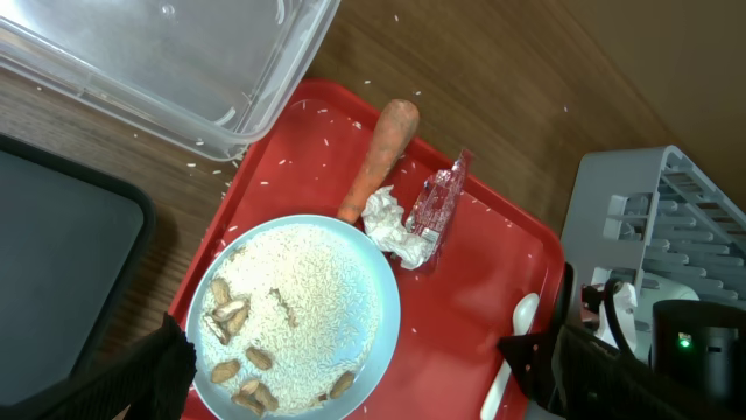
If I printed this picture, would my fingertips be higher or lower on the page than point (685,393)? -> Higher
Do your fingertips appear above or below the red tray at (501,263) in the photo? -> Below
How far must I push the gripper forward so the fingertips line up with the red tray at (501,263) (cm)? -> Approx. 30.6cm
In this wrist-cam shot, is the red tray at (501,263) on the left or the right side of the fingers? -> Right
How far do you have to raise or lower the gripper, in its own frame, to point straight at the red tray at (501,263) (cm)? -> 18.1cm down
